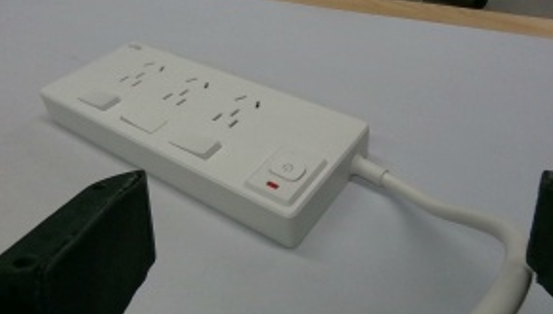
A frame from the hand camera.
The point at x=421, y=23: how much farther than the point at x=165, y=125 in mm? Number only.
136

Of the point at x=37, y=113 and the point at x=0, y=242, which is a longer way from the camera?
point at x=37, y=113

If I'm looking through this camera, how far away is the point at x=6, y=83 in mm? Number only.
354

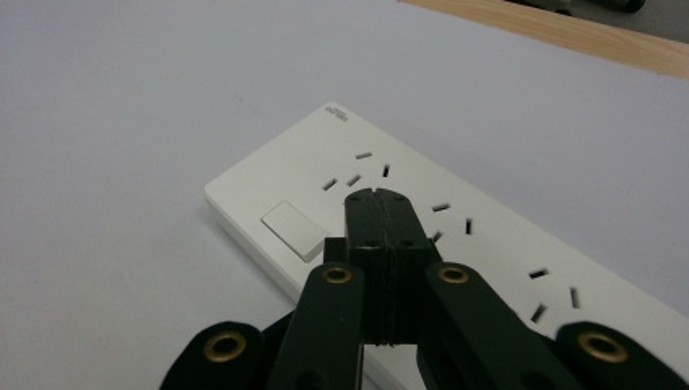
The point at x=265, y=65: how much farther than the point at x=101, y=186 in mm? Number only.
64

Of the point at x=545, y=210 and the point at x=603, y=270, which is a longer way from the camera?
point at x=545, y=210

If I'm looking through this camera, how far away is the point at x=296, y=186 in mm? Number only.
158

